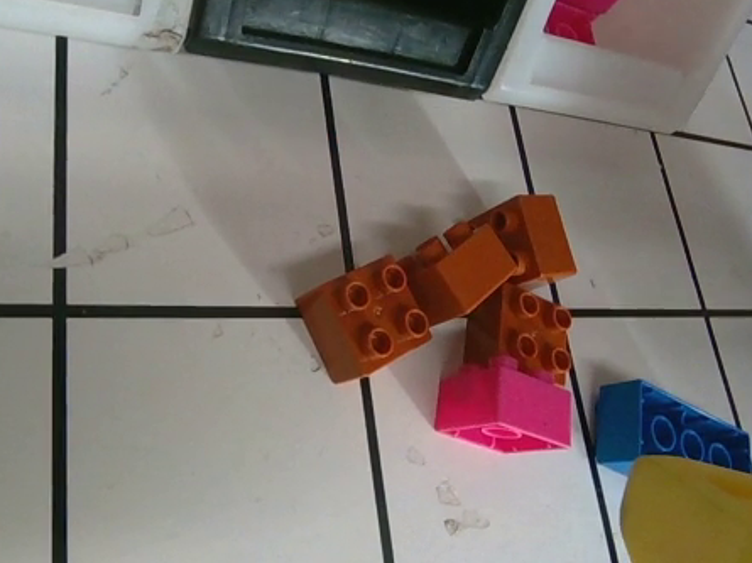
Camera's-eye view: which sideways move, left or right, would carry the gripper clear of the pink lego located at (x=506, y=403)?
Left.
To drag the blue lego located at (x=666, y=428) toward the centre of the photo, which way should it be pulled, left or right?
Left.
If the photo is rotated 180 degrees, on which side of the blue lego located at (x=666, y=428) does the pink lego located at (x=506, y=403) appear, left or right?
Right.
